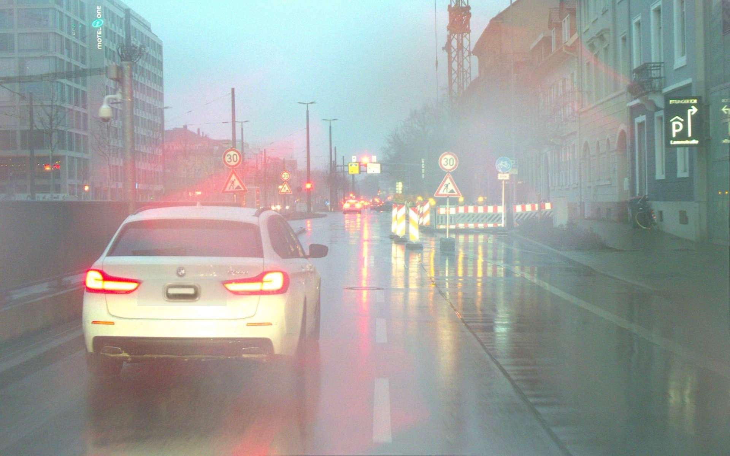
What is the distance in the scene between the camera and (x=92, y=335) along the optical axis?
9606 mm

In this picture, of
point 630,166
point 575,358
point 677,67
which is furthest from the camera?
point 630,166

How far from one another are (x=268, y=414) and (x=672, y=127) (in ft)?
124

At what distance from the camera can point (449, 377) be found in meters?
39.7

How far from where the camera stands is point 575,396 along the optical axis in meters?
48.3

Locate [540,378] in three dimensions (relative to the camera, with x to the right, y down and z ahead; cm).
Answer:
(534, 464, 3919)

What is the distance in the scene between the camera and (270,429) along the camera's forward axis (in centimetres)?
953

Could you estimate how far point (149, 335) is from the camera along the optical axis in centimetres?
961

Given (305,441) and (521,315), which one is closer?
(305,441)

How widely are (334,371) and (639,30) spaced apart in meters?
43.4

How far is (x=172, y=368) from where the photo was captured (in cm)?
964

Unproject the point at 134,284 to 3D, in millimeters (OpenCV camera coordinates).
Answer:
(-1686, 446, 9621)

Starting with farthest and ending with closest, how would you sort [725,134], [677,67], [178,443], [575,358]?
[575,358], [677,67], [725,134], [178,443]

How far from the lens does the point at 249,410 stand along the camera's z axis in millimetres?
9534

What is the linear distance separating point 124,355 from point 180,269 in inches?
29.3

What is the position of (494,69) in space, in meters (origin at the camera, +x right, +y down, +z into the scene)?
(4.94, -5.70, 48.62)

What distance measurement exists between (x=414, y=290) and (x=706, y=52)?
12.6m

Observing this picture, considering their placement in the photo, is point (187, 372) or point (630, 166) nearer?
point (187, 372)

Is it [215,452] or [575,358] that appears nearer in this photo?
[215,452]

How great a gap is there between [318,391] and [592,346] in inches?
1567

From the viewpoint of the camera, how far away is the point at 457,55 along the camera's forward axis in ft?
129

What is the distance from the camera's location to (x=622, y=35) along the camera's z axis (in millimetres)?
53784

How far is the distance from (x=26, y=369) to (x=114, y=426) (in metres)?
0.78
